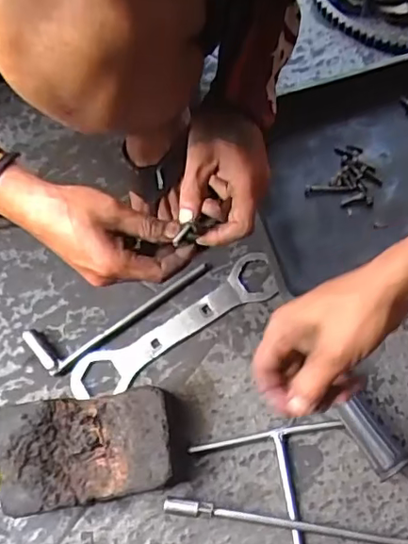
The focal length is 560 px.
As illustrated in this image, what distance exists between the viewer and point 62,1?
0.29 metres

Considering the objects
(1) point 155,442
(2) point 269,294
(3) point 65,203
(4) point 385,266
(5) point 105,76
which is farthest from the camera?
(2) point 269,294

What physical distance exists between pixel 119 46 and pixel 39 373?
0.45 metres

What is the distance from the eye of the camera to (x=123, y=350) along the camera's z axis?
2.132ft

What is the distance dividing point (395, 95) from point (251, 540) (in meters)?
0.55

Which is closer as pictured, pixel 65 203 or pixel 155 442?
pixel 65 203

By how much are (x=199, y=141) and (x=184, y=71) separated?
76 mm

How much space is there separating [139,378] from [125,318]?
0.07 metres

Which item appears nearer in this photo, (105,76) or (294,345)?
(105,76)

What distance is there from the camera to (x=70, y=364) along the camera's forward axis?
2.099ft

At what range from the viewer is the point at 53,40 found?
0.968ft

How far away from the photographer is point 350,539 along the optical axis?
1.830 feet

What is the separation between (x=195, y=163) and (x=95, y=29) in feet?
0.62

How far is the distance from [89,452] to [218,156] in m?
0.34

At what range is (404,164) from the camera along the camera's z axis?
26.97 inches

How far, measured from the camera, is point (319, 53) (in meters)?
0.75

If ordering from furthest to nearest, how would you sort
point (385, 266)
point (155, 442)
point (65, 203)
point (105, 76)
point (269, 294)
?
point (269, 294)
point (155, 442)
point (65, 203)
point (385, 266)
point (105, 76)

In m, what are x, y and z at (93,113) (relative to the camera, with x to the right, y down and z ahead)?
(-0.060, -0.088, 0.331)

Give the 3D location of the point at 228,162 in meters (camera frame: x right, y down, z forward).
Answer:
(0.021, -0.087, 0.464)

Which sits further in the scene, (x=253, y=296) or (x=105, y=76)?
(x=253, y=296)

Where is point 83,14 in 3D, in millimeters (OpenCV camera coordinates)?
(-56, -123, 289)

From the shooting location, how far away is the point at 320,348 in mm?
390

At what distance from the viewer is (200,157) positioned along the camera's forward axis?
46.8 centimetres
